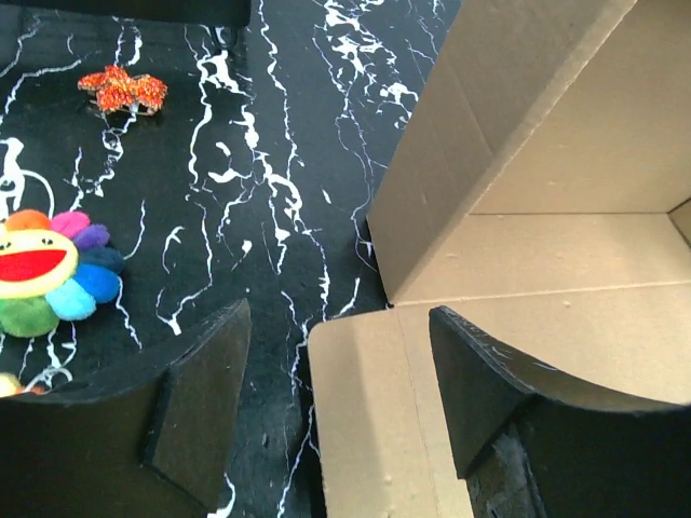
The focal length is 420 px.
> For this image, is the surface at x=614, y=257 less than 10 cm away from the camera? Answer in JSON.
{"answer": false}
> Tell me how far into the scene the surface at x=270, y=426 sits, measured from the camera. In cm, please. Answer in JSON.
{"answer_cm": 19.5}
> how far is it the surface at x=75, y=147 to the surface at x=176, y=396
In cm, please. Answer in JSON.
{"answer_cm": 20.9}
